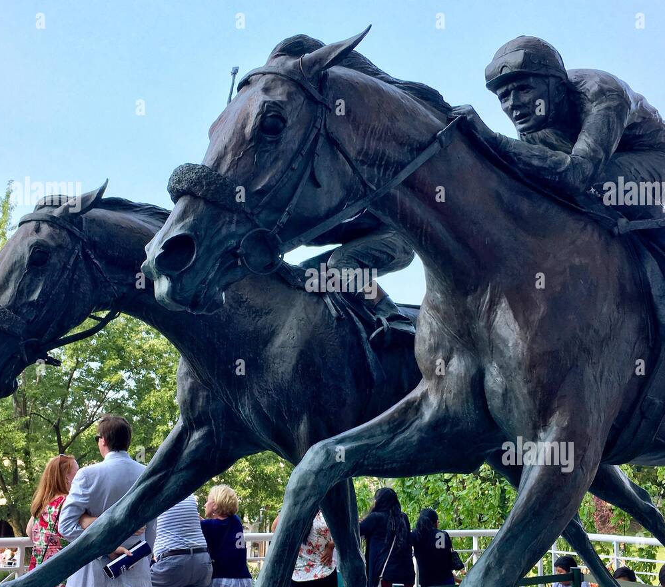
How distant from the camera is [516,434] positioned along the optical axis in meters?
3.09

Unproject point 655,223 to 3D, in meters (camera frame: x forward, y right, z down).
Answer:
(3.51, 1.21, -0.26)

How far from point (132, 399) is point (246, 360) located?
22.2 m

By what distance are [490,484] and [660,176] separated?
1288cm

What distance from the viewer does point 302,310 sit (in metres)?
4.49

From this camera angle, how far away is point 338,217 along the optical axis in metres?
3.09

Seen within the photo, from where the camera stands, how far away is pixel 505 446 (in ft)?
10.8

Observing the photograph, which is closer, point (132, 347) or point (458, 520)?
point (458, 520)

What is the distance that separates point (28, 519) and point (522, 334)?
25.2 m

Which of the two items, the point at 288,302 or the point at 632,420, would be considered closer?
the point at 632,420

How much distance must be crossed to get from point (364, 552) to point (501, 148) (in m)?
6.59

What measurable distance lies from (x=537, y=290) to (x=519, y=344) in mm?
205

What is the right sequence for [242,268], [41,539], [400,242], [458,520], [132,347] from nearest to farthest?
[242,268] → [400,242] → [41,539] → [458,520] → [132,347]

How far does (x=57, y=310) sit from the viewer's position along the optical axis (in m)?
4.51

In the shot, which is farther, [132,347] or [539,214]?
[132,347]

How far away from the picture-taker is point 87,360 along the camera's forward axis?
26141 mm

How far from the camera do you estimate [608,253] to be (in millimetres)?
3362

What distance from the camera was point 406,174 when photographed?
311 centimetres

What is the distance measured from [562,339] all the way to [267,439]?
5.63ft

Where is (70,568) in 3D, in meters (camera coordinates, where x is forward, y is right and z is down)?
(4.03, -1.13, 1.18)

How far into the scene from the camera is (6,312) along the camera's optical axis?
4424mm

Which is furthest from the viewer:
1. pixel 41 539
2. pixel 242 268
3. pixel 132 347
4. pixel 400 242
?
pixel 132 347

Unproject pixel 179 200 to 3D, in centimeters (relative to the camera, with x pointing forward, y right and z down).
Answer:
(285, -46, -28)
